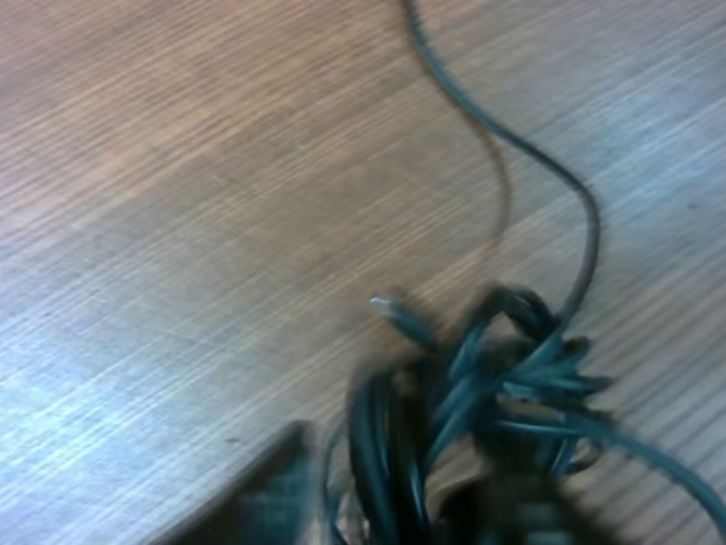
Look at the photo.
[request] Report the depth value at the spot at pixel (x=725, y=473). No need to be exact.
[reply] Somewhere near 17 cm.
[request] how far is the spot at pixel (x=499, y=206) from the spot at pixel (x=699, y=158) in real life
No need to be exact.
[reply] That's roughly 9 cm.
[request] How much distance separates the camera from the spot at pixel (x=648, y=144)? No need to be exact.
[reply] Maybe 18 cm.
